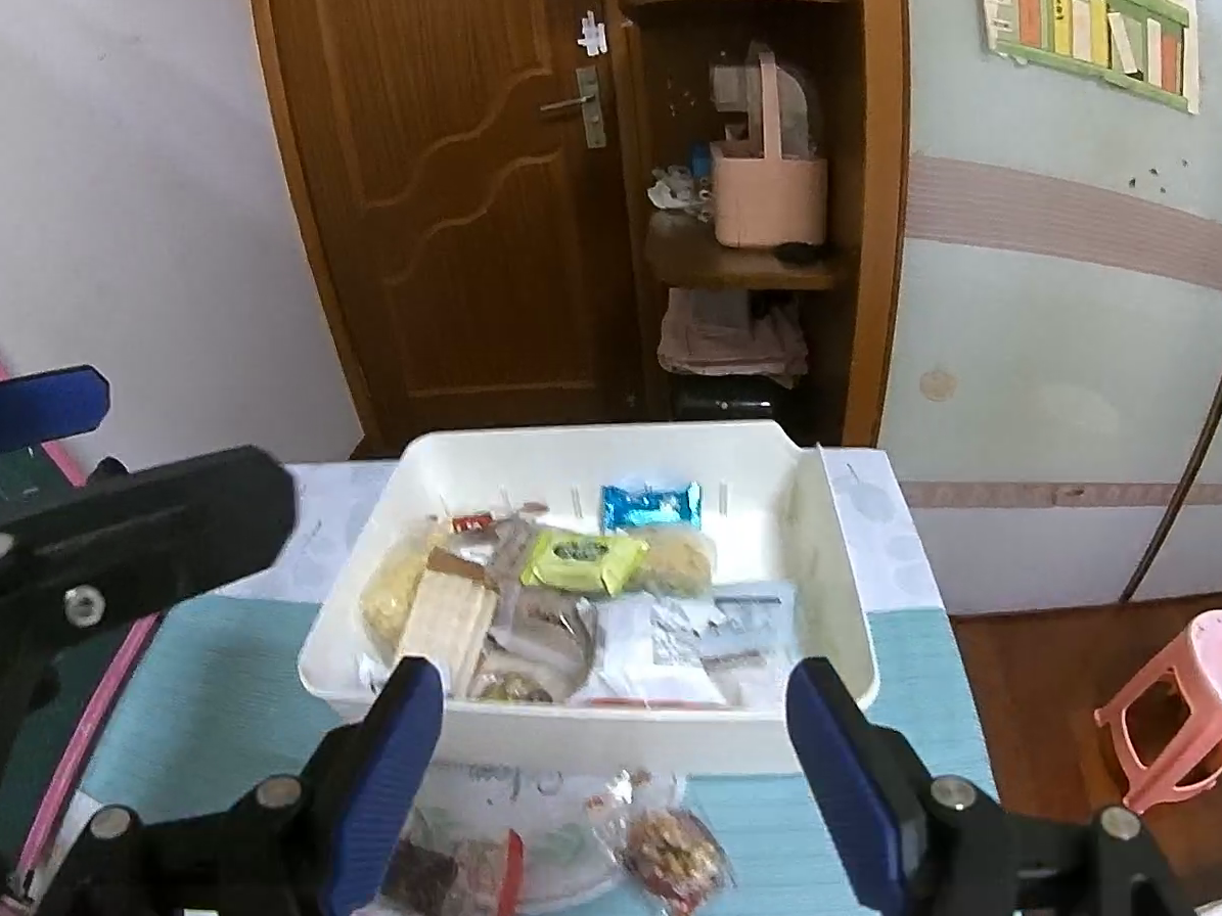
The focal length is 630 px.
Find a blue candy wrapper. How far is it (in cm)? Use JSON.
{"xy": [625, 510], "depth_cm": 48.1}
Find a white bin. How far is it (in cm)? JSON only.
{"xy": [767, 501], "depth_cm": 48.8}
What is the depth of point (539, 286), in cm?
146.3
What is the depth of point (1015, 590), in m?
1.09
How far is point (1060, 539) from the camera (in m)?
1.00
